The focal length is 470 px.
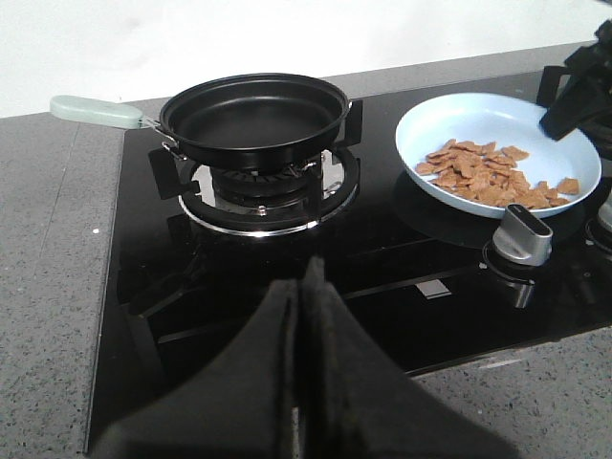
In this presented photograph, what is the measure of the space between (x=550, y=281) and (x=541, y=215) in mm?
62

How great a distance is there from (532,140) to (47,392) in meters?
0.478

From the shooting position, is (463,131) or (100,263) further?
(463,131)

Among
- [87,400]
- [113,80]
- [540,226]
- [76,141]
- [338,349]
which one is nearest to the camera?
[338,349]

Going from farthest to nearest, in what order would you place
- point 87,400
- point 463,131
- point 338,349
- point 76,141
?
point 76,141, point 463,131, point 87,400, point 338,349

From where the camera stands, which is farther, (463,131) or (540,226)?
(463,131)

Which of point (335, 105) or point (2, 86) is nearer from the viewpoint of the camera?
point (335, 105)

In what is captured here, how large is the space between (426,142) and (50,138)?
1.479ft

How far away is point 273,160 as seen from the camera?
14.19 inches

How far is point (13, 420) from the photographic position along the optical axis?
0.282 m

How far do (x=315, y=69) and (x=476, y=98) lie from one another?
0.280 meters

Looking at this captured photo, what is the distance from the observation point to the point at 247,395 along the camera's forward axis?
0.067 metres

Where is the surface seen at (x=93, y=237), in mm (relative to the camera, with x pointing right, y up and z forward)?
(-191, -26, 421)

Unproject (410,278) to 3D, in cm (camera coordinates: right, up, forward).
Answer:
(7.9, -5.4, 35.9)

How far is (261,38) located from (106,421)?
1.755ft

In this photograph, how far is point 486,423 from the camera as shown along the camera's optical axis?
0.268 m

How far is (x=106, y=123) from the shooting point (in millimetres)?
358

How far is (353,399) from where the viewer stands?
6.7cm

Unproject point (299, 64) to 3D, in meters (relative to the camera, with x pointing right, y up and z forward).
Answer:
(-0.010, 0.214, 0.701)

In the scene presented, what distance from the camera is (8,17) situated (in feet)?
1.868

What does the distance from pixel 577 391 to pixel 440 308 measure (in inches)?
3.66

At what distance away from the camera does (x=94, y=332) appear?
1.097 ft

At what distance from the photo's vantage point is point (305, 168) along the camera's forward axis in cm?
38.3
